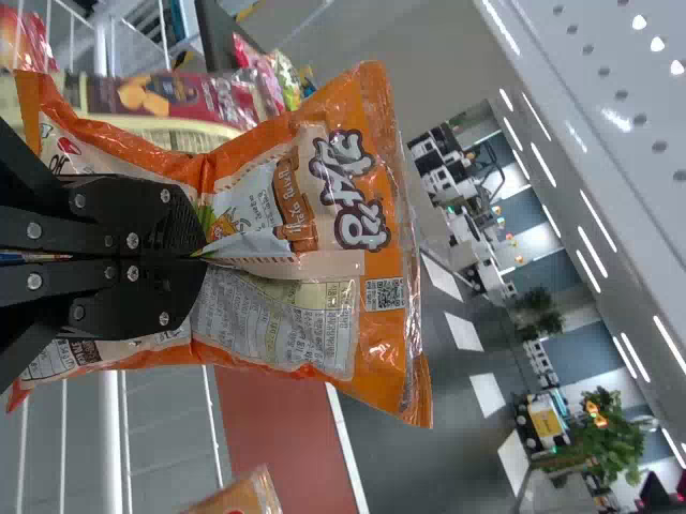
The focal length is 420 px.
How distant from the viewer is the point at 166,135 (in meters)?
0.28

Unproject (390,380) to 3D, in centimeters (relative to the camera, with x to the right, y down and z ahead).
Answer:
(1.4, 4.2, 14.1)

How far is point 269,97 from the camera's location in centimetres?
35.6

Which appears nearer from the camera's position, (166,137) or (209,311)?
(209,311)

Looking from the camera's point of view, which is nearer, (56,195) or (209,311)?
(56,195)

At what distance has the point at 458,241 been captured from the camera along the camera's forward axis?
714.7 cm

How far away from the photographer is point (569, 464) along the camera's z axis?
6153 millimetres

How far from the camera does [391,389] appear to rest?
141mm

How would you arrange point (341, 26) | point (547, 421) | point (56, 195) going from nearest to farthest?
point (56, 195) → point (341, 26) → point (547, 421)

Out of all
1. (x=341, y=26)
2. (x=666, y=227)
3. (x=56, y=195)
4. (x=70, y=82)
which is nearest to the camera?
(x=56, y=195)

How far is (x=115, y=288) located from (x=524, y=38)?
0.753 feet

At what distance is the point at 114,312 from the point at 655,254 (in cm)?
20.3

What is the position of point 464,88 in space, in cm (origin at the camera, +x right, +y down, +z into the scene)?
(56.1, -80.1, 201.9)

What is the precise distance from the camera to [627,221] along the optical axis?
18.2 centimetres

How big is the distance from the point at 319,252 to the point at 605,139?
0.15 meters

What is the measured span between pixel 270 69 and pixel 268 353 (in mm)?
1309

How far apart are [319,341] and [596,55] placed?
0.19 metres

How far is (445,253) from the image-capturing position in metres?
6.99

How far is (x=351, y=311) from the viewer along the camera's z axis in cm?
14.2

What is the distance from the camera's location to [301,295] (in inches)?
5.65

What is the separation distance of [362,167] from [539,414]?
7670mm

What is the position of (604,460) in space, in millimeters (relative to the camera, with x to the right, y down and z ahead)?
(3683, 2982, 6014)

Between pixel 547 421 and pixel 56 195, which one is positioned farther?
pixel 547 421
